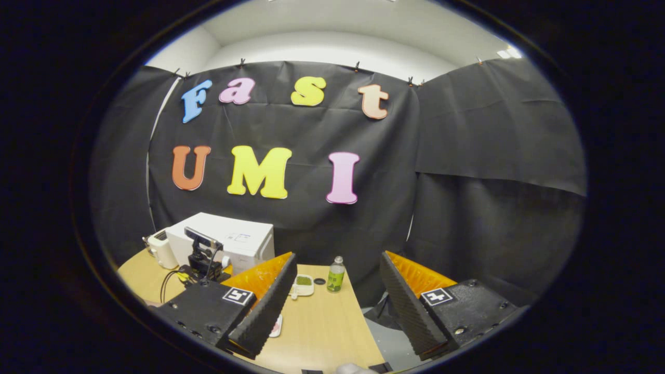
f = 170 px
Measured from the camera, is point <405, 124> farther than the dish at <303, 283>?
Answer:
yes
Quick one: depth of point <301, 216>, in cm?
Answer:
Point <301, 216> sits 89.0 centimetres from the camera.
Find which of the microwave at <234, 236> and point <346, 213> lies farther from the camera.
Answer:
Given the microwave at <234, 236> and point <346, 213>, the farther one from the lens is point <346, 213>.
I need the actual distance from point <346, 213> to the dish at <303, 283>, not the on-screen one. (in cm)
Answer:
Point <346, 213> and the dish at <303, 283> sit about 49.7 centimetres from each other.
Point <331, 267> nearer to the lens than point <374, 292>?
Answer:
yes
Please tell me the depth of point <473, 186> as seen from the camera. (in cm)
Answer:
As far as I can tell, point <473, 186> is 54.5 centimetres from the camera.
I'd like the distance from the camera to point <375, 109>. (in cm)
Answer:
The camera is separated from point <375, 109> by 91.0 centimetres.
